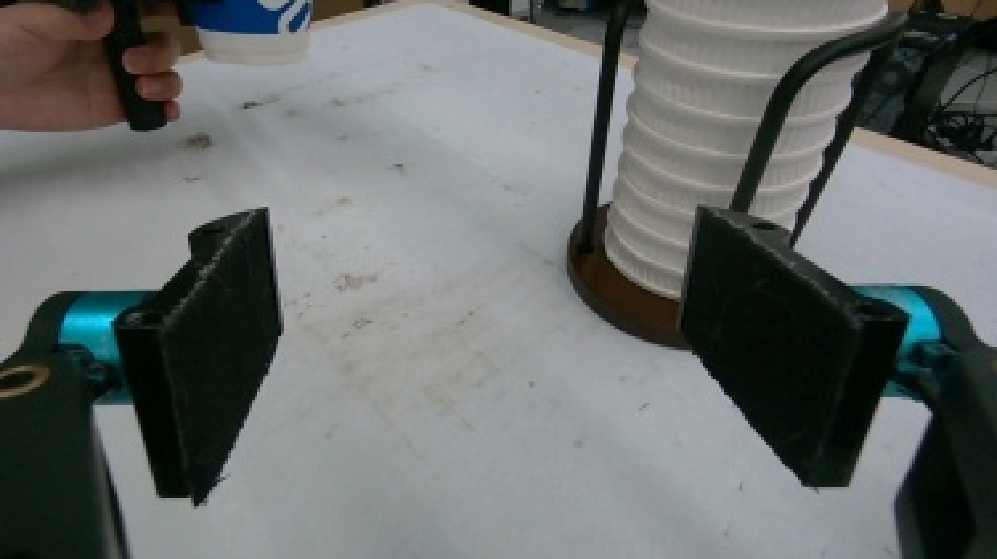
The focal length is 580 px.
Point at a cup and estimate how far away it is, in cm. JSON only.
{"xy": [253, 27], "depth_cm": 29.7}
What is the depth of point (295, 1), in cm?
30.0
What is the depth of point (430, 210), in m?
0.339
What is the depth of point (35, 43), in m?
0.315
